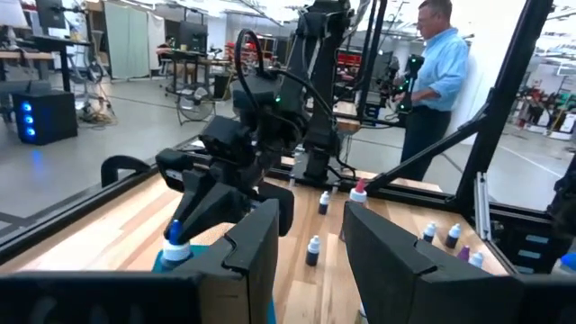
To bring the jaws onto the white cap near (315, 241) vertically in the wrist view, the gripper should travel 8.4 inches down.
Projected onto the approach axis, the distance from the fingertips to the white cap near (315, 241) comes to 11.5 inches.
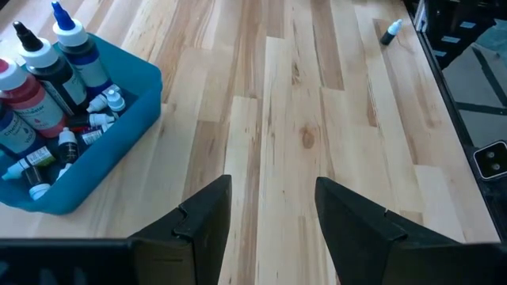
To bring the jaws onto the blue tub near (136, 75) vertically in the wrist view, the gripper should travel 1.1 inches up.
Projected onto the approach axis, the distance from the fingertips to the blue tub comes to 9.0 inches.
